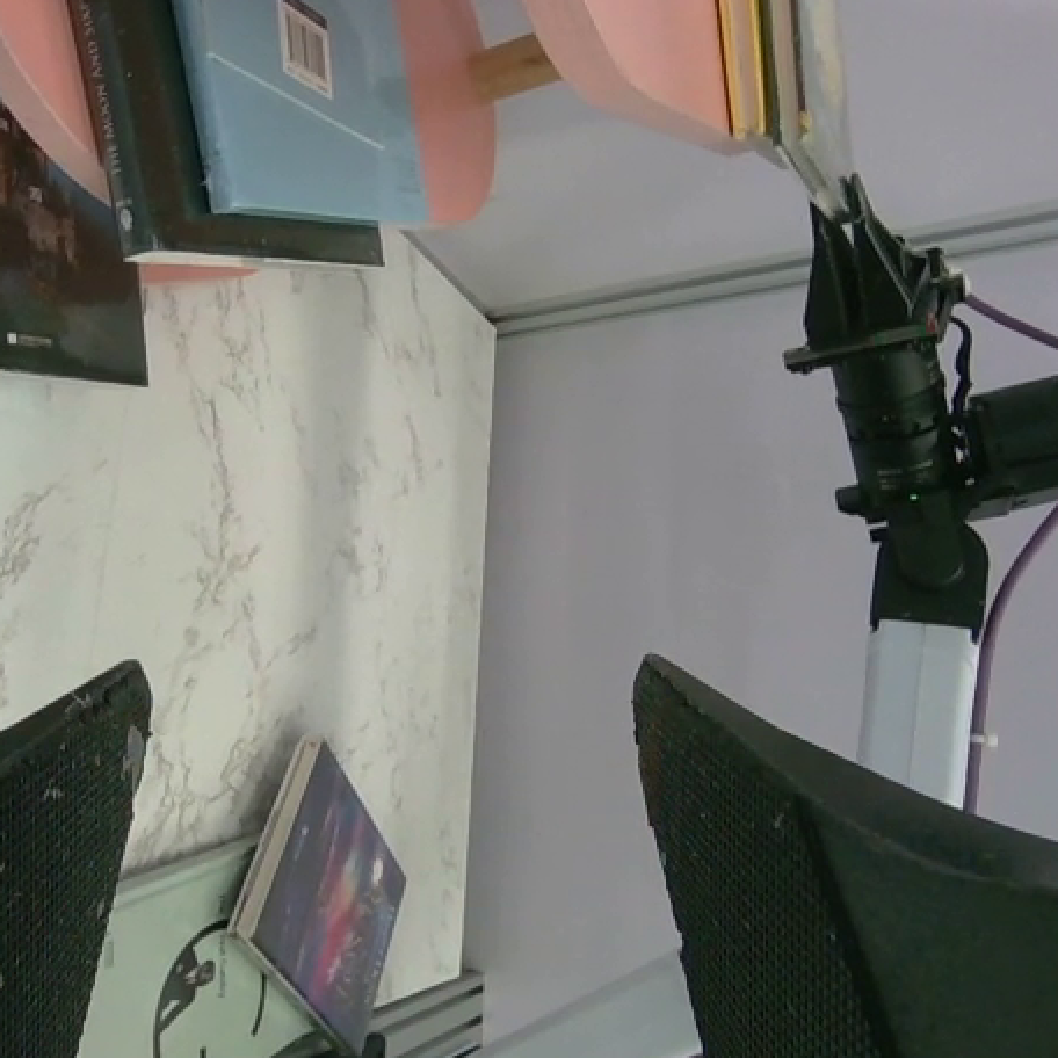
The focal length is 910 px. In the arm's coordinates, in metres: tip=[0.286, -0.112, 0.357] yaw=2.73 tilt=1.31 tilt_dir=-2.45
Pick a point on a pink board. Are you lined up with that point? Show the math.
Pink board: pixel (643, 56)
Where the gripper would land, going straight down: left of the image
Gap right in the image ≈ 0.114 m
Gap up in the image ≈ 0.184 m
Image right, in the arm's axes = (cos(yaw), sin(yaw)) = (cos(2.73), sin(2.73)) = (-0.916, 0.400)
Image up, in the arm's axes = (-sin(yaw), cos(yaw)) = (-0.400, -0.916)
Move = gap right * image right + gap up * image up = 0.114 * (-0.916, 0.400) + 0.184 * (-0.400, -0.916) = (-0.178, -0.123) m
Target = tip + move = (0.286, -0.112) + (-0.178, -0.123) = (0.108, -0.235) m
Length of the move = sqrt((-0.178)^2 + (-0.123)^2) = 0.216 m
Lined up (within 0.02 m)? 0.216 >= 0.02, so no
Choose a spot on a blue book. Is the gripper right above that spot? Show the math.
Blue book: pixel (302, 107)
Where the gripper would land, going straight down: left of the image
Gap right in the image ≈ 0.122 m
Gap up in the image ≈ 0.221 m
Image right, in the arm's axes = (cos(yaw), sin(yaw)) = (cos(2.73), sin(2.73)) = (-0.916, 0.400)
Image up, in the arm's axes = (-sin(yaw), cos(yaw)) = (-0.400, -0.916)
Move = gap right * image right + gap up * image up = 0.122 * (-0.916, 0.400) + 0.221 * (-0.400, -0.916) = (-0.200, -0.154) m
Target = tip + move = (0.286, -0.112) + (-0.200, -0.154) = (0.086, -0.266) m
Length of the move = sqrt((-0.200)^2 + (-0.154)^2) = 0.252 m
Lined up (within 0.02 m)? 0.252 >= 0.02, so no
